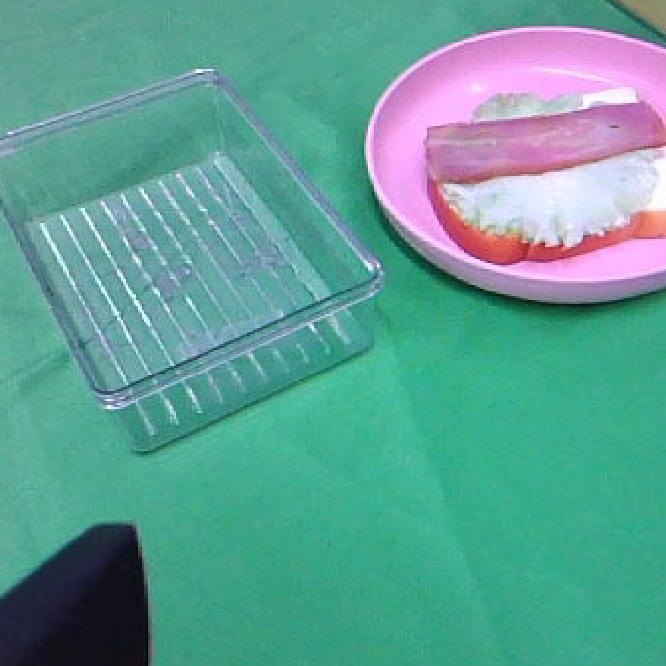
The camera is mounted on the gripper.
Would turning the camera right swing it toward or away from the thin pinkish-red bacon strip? Toward.
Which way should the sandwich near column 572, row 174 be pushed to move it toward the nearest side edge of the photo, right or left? Right.
